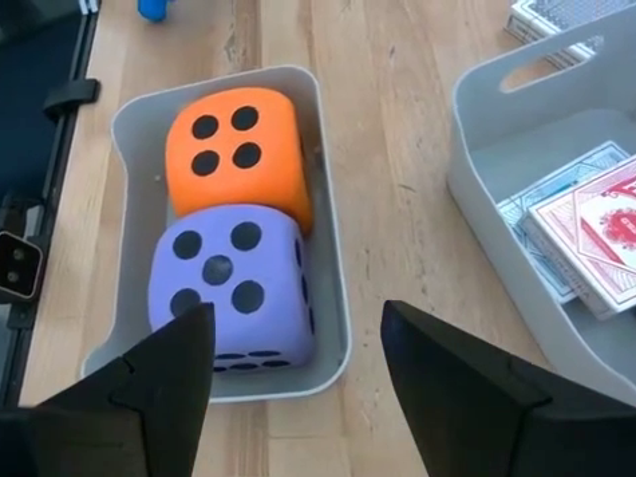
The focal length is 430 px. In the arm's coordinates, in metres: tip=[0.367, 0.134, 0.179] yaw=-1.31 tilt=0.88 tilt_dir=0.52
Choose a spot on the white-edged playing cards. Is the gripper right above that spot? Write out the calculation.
White-edged playing cards: pixel (615, 229)
Spot straight below the gripper: (358, 405)
Offset right in the picture ≈ 0.141 m
Offset up in the picture ≈ 0.075 m
Picture right, in the arm's axes = (cos(yaw), sin(yaw)) = (cos(-1.31), sin(-1.31)) = (0.258, -0.966)
Picture up, in the arm's axes = (-sin(yaw), cos(yaw)) = (0.966, 0.258)
Move = offset right × picture right + offset up × picture up = 0.141 × (0.258, -0.966) + 0.075 × (0.966, 0.258) = (0.109, -0.117) m
Goal = tip + move = (0.367, 0.134) + (0.109, -0.117) = (0.476, 0.017) m
Distance to move = √(0.109² + (-0.117)²) = 0.160 m
Lined up (within 0.02 m)? 0.160 ≥ 0.02, so no
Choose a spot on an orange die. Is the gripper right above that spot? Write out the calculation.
Orange die: pixel (234, 152)
Spot straight below the gripper: (358, 405)
Offset right in the picture ≈ -0.046 m
Offset up in the picture ≈ 0.125 m
Picture right, in the arm's axes = (cos(yaw), sin(yaw)) = (cos(-1.31), sin(-1.31)) = (0.258, -0.966)
Picture up, in the arm's axes = (-sin(yaw), cos(yaw)) = (0.966, 0.258)
Move = offset right × picture right + offset up × picture up = -0.046 × (0.258, -0.966) + 0.125 × (0.966, 0.258) = (0.109, 0.077) m
Goal = tip + move = (0.367, 0.134) + (0.109, 0.077) = (0.476, 0.211) m
Distance to move = √(0.109² + 0.077²) = 0.133 m
Lined up (within 0.02 m)? 0.133 ≥ 0.02, so no
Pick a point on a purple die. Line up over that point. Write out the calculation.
Purple die: pixel (225, 284)
Spot straight below the gripper: (358, 405)
Offset right in the picture ≈ -0.050 m
Offset up in the picture ≈ 0.048 m
Picture right, in the arm's axes = (cos(yaw), sin(yaw)) = (cos(-1.31), sin(-1.31)) = (0.258, -0.966)
Picture up, in the arm's axes = (-sin(yaw), cos(yaw)) = (0.966, 0.258)
Move = offset right × picture right + offset up × picture up = -0.050 × (0.258, -0.966) + 0.048 × (0.966, 0.258) = (0.033, 0.061) m
Goal = tip + move = (0.367, 0.134) + (0.033, 0.061) = (0.400, 0.195) m
Distance to move = √(0.033² + 0.061²) = 0.069 m
Lined up before moving (within 0.02 m)? 0.069 ≥ 0.02, so no
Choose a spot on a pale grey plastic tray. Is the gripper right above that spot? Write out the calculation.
Pale grey plastic tray: pixel (133, 311)
Spot straight below the gripper: (358, 405)
Offset right in the picture ≈ -0.128 m
Offset up in the picture ≈ 0.055 m
Picture right, in the arm's axes = (cos(yaw), sin(yaw)) = (cos(-1.31), sin(-1.31)) = (0.258, -0.966)
Picture up, in the arm's axes = (-sin(yaw), cos(yaw)) = (0.966, 0.258)
Move = offset right × picture right + offset up × picture up = -0.128 × (0.258, -0.966) + 0.055 × (0.966, 0.258) = (0.020, 0.138) m
Goal = tip + move = (0.367, 0.134) + (0.020, 0.138) = (0.387, 0.272) m
Distance to move = √(0.020² + 0.138²) = 0.139 m
Lined up (within 0.02 m)? 0.139 ≥ 0.02, so no
